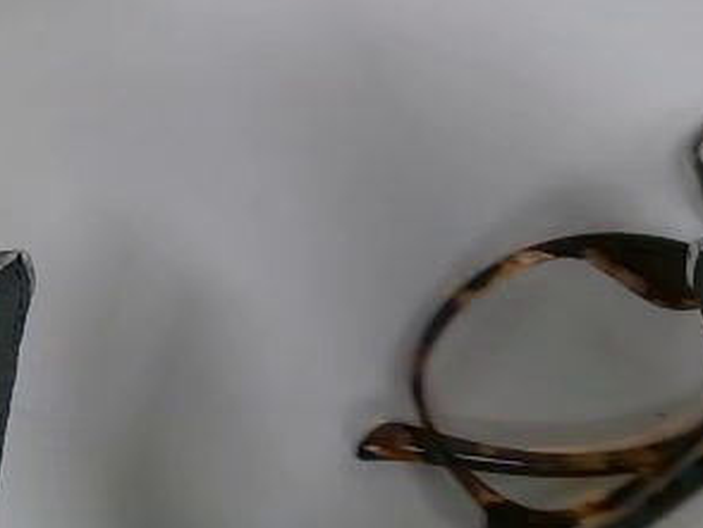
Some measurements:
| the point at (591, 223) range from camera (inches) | 6.6 |
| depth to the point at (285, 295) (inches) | 6.0 |
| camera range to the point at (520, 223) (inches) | 6.5 |
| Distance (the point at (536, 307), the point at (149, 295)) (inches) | 2.5 |
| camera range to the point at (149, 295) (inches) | 5.7 |
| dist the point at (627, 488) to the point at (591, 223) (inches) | 1.8 |
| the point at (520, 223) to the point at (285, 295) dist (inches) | 1.7 |
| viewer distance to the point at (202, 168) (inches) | 6.3 |
